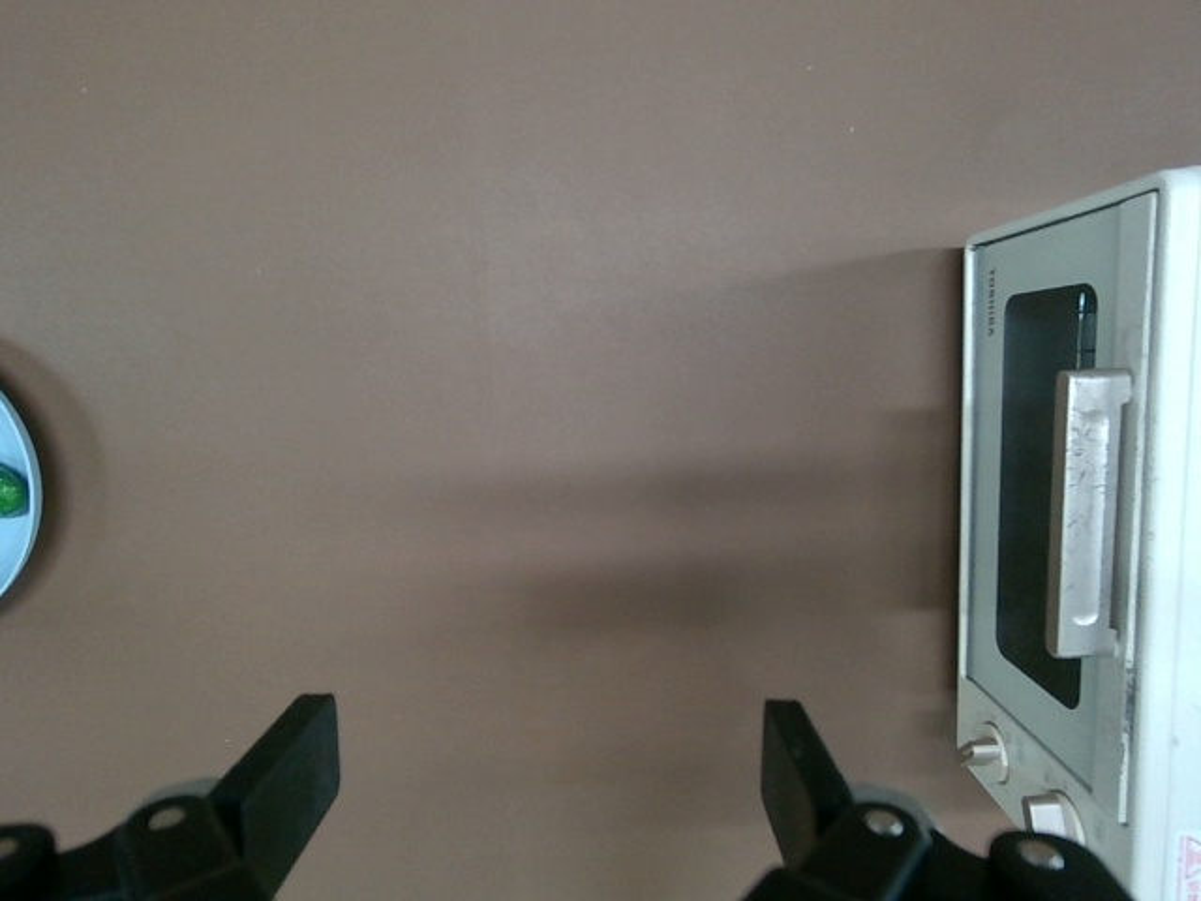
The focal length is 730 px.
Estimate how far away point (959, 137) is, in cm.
48.8
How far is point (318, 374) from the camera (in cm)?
51.0
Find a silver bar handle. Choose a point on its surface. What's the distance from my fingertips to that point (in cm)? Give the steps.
Where the fingertips would meet: at (563, 700), depth ≈ 15.5 cm
Silver bar handle: at (1091, 395), depth ≈ 32.1 cm
Ahead = object depth − fingertip depth = 32.1 − 15.5 = 16.6 cm
Right of the fingertips ≈ 22.5 cm
Down from the fingertips ≈ -7.9 cm
Straight-line distance = √(ahead² + right² + down²) = √(16.6² + 22.5² + (-7.9)²) = 29.1 cm
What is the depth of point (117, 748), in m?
0.545
